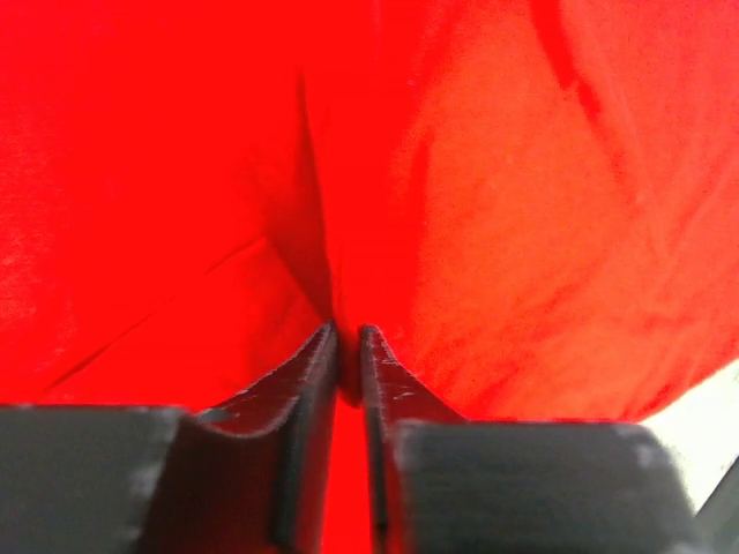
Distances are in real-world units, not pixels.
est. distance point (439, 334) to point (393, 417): 0.125 m.
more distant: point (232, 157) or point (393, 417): Point (232, 157).
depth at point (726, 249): 0.278 m.
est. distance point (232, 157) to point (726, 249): 0.300 m.
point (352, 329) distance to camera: 0.170 m.
